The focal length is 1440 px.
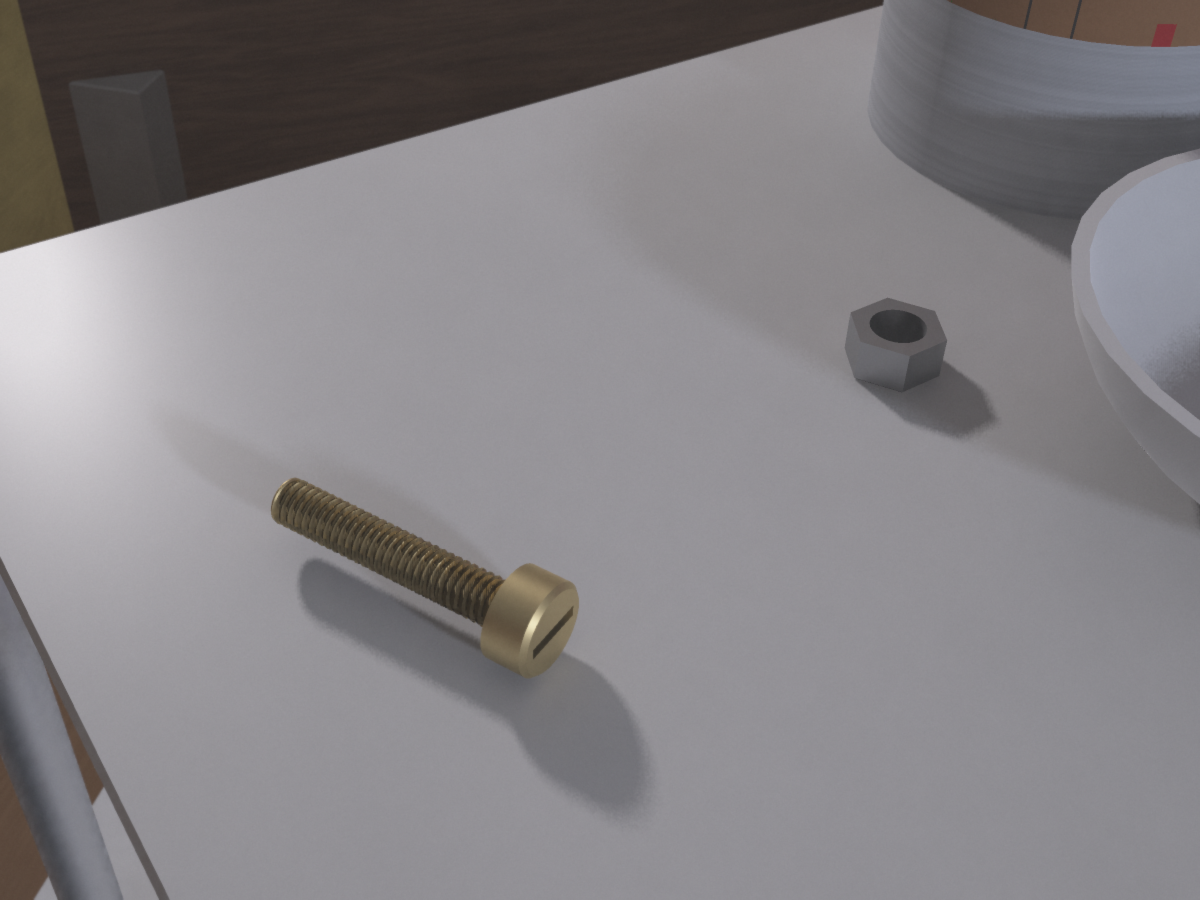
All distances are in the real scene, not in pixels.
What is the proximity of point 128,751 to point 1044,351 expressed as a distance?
7.03 inches

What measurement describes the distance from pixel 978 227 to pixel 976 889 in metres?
0.165

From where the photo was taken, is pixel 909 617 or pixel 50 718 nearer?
pixel 909 617

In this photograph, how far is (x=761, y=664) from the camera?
0.213 meters

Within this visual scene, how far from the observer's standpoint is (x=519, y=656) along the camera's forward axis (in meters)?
0.201

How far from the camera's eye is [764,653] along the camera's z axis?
0.704 feet

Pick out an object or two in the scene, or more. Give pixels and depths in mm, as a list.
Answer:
- bolt [504, 608]: 201 mm

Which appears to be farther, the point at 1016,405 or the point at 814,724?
the point at 1016,405

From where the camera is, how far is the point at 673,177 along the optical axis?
321 millimetres

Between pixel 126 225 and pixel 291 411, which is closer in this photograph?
pixel 291 411

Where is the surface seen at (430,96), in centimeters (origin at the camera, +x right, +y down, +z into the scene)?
(-32.6, -68.0, 276.5)

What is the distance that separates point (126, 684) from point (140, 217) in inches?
5.10

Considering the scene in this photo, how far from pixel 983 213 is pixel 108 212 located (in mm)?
2586

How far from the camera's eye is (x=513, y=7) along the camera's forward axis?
8.894 feet

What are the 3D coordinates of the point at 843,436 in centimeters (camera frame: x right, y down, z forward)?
(4.3, -0.2, 25.4)

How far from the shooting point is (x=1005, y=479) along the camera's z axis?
246 millimetres

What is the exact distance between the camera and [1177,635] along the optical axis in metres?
0.219

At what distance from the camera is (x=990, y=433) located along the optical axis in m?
0.255
